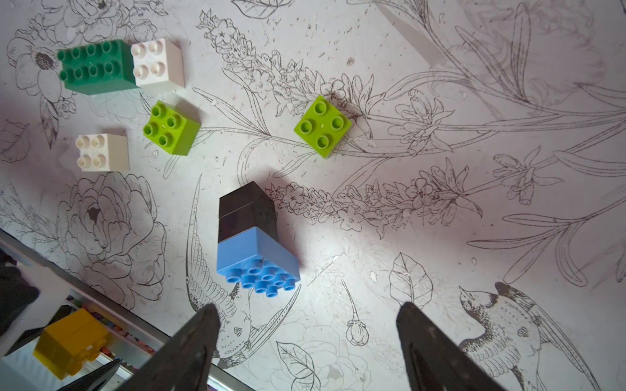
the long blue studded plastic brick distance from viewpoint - 13.8 cm.
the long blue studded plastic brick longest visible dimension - 6.1 cm.
